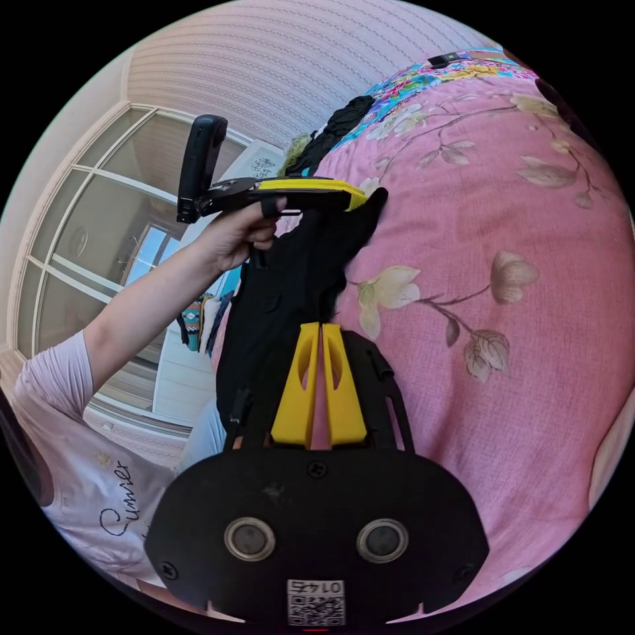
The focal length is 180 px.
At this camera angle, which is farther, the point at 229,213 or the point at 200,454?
the point at 200,454

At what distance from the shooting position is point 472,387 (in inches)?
2.89

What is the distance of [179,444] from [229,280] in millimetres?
1726

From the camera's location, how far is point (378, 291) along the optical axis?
0.14 metres

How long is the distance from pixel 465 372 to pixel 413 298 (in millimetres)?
60

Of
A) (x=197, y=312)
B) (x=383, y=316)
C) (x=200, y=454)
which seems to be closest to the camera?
(x=383, y=316)

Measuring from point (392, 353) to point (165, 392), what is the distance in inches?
80.35

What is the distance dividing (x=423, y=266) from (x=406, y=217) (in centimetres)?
6.7

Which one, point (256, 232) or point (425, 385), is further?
point (256, 232)

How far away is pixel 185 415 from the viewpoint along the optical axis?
143.7 cm

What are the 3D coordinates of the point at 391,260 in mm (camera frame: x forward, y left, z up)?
(146, -62, 55)

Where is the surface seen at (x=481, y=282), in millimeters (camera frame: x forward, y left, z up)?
(84, -98, 26)

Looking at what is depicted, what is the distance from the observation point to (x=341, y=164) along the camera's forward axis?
0.34m

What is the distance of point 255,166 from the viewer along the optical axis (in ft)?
4.57

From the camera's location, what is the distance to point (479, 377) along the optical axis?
72 mm

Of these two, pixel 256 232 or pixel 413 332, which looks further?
pixel 256 232

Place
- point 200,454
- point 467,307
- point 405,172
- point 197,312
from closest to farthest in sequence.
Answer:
point 467,307, point 405,172, point 200,454, point 197,312

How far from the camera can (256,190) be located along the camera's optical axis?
0.532ft

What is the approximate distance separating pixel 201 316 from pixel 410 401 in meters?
1.14

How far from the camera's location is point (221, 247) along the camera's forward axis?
0.20m

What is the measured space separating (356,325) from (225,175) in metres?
2.03

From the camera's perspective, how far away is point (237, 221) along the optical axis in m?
0.18

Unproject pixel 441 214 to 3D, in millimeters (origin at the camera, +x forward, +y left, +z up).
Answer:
(118, -102, 91)
